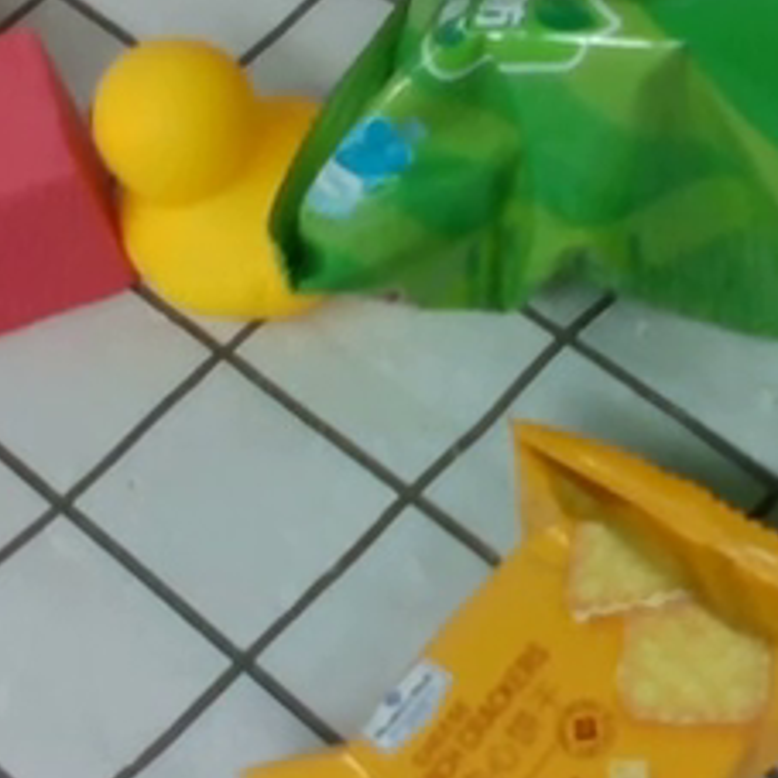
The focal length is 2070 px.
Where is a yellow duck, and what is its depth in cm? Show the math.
Position in the image: (193, 149)
Edge pixels: (203, 42), (203, 313)
Span in pixels = 313 - 42 = 271 px
Real span ≈ 4.6 cm
Depth = focal length × real span / span in pixels = 2070 × 4.6 / 271 = 35.1 cm
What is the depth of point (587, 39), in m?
0.289
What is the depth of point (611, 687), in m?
0.291
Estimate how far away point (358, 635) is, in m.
0.332
